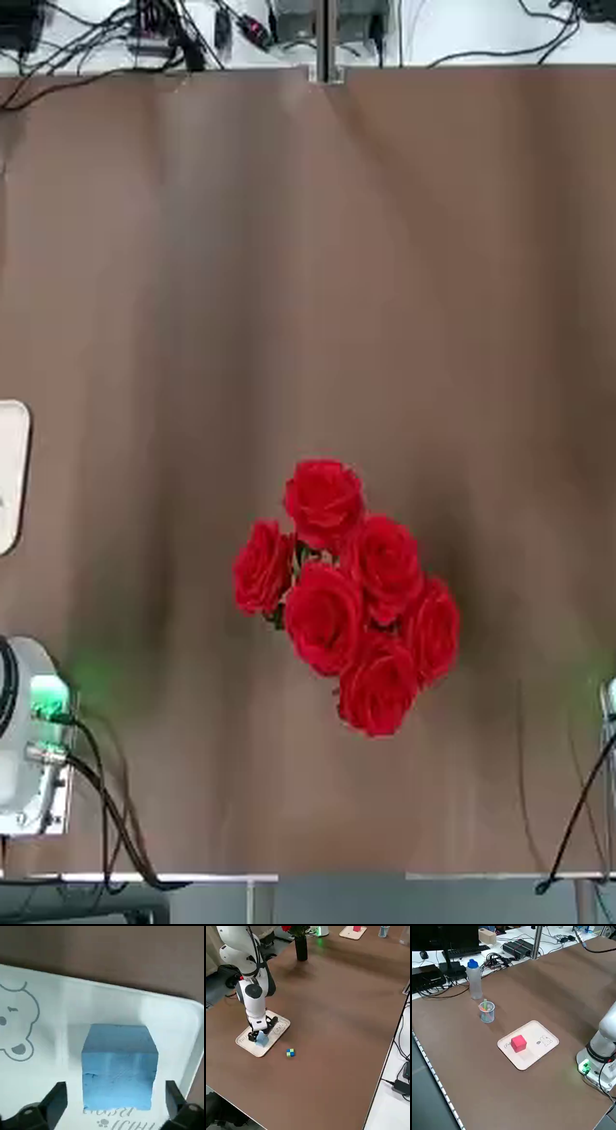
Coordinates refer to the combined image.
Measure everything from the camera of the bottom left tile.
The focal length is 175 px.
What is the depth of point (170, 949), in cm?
18.0
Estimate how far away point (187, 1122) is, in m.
0.087
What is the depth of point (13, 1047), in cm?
20.7
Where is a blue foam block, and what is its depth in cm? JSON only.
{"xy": [119, 1064], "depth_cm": 15.8}
